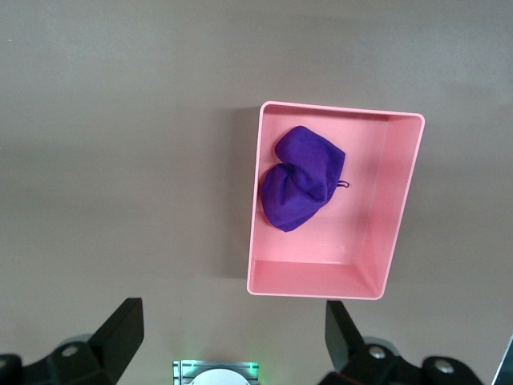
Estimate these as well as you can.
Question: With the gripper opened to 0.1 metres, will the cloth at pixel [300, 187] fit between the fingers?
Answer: No

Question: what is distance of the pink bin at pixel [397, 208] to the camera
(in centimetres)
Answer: 50 centimetres

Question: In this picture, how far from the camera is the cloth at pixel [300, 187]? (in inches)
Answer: 21 inches

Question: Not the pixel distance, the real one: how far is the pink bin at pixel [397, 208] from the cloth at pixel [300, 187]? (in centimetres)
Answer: 16 centimetres

